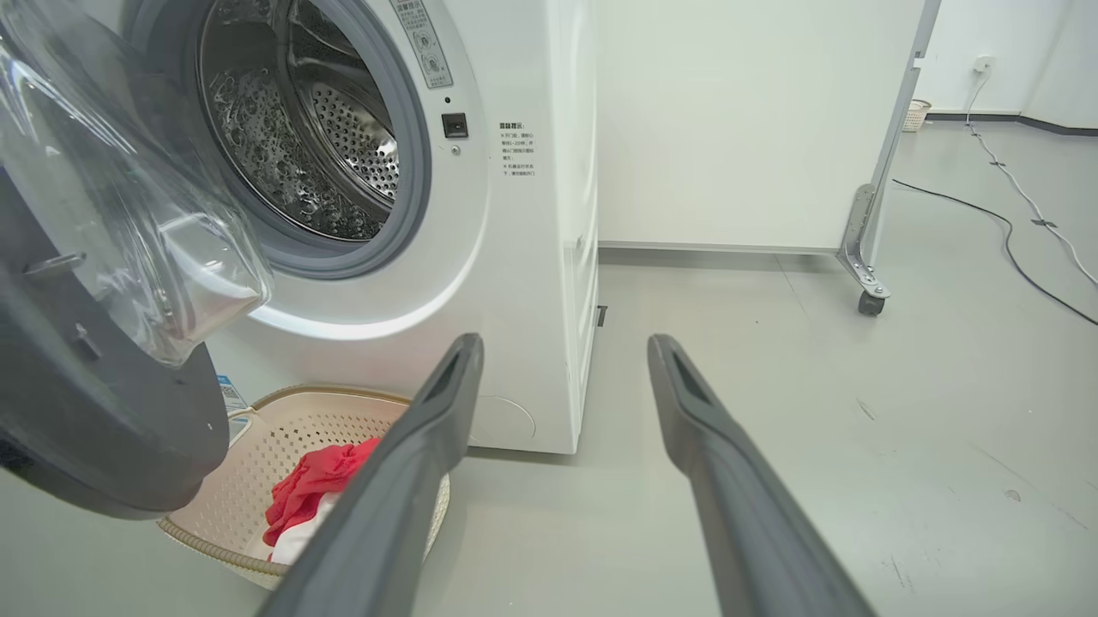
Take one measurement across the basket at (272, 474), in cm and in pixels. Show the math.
Real size: about 23.4 cm
Opposite edges: (212, 558), (335, 389)
Size in pixels = sqrt((335 - 212)^2 + (558 - 389)^2) = 209 px
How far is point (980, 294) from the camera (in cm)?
89.5
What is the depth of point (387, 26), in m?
0.339
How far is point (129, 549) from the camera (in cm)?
54.6
